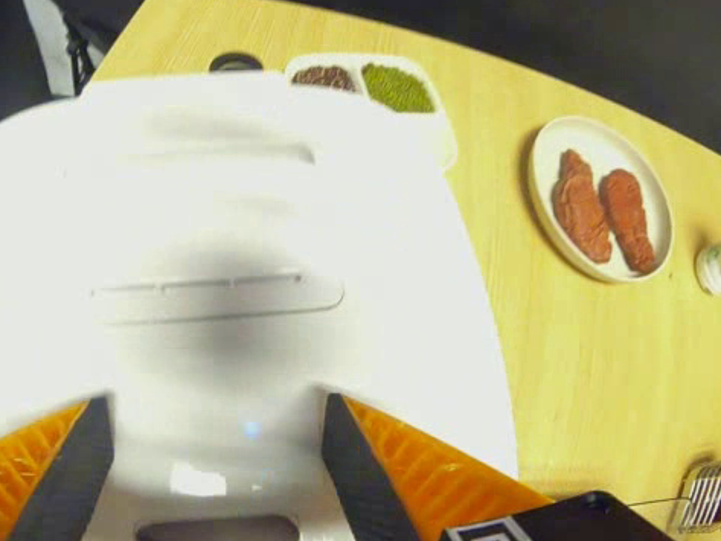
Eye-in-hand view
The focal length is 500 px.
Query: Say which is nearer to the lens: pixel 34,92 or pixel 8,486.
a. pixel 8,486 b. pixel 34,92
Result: a
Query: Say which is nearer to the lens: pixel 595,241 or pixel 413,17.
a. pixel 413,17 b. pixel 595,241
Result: b
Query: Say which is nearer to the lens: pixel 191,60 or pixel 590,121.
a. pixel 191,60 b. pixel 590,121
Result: a
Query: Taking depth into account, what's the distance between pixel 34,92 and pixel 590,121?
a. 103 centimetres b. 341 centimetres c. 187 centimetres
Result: a
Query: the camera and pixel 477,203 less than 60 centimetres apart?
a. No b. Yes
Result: b
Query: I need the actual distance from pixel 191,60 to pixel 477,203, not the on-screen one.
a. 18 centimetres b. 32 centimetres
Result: b
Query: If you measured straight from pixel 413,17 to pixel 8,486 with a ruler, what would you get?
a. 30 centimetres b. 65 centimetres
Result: b
